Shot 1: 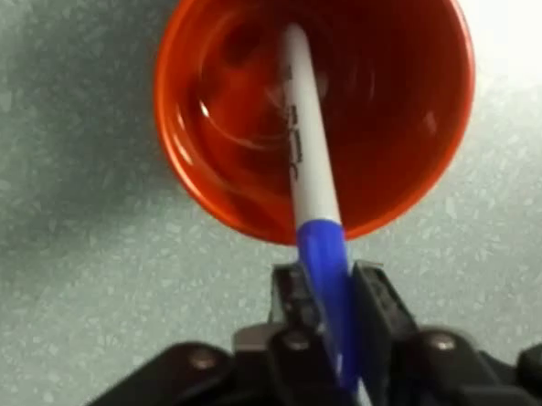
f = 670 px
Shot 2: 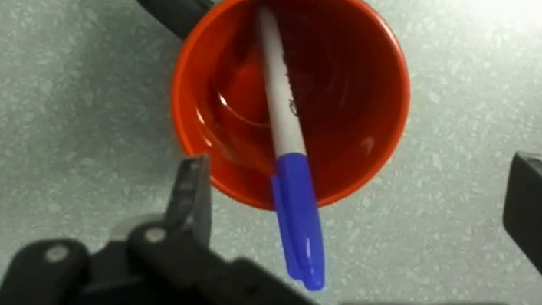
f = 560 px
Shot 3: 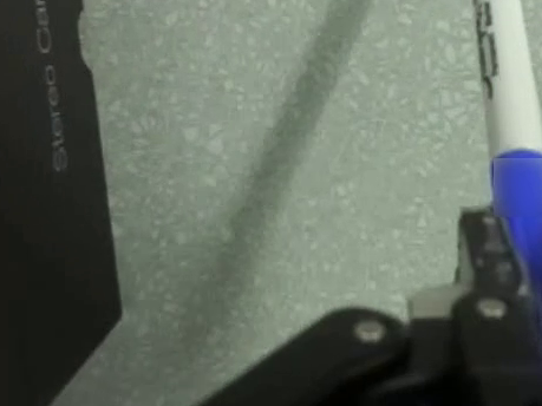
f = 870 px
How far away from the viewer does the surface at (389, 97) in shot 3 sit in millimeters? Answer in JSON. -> {"estimate_mm": 294}
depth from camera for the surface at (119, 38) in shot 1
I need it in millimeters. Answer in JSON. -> {"estimate_mm": 259}
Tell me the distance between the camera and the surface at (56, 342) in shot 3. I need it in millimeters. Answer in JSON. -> {"estimate_mm": 270}
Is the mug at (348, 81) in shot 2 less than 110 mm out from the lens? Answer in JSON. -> {"estimate": false}
